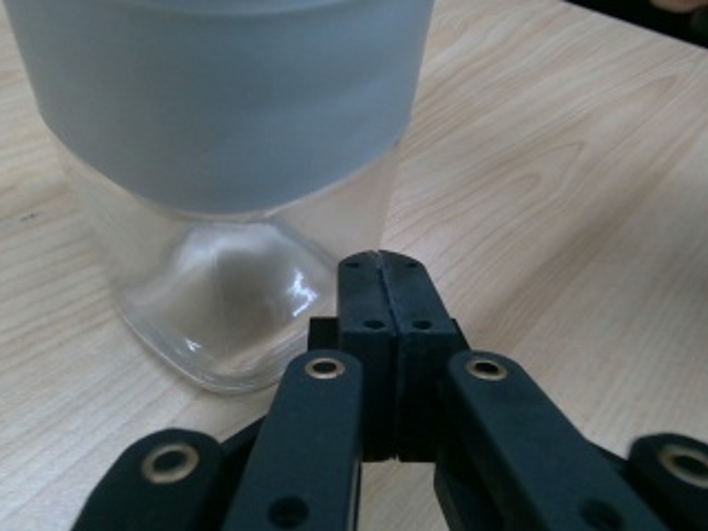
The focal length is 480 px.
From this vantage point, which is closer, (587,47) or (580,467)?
(580,467)

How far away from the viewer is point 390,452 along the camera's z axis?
0.09 m

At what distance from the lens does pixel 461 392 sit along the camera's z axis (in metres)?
0.07

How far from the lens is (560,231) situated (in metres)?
0.26

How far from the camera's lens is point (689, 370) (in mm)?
219

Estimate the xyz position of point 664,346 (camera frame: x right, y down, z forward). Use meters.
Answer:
(0.142, 0.037, 0.225)

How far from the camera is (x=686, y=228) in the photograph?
0.28m

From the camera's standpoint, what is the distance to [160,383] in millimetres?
180

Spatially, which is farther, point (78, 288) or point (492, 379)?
point (78, 288)

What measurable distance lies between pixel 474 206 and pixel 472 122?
0.265 ft

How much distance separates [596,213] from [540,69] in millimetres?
158

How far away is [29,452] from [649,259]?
0.29 metres

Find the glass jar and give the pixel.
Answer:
(226, 200)

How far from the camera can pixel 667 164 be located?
0.32m

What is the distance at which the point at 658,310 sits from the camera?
0.24 metres

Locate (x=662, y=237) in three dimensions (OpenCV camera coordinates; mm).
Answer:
(170, -15, 272)

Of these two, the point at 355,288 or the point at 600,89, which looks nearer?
the point at 355,288

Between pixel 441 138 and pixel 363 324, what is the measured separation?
24.1 centimetres
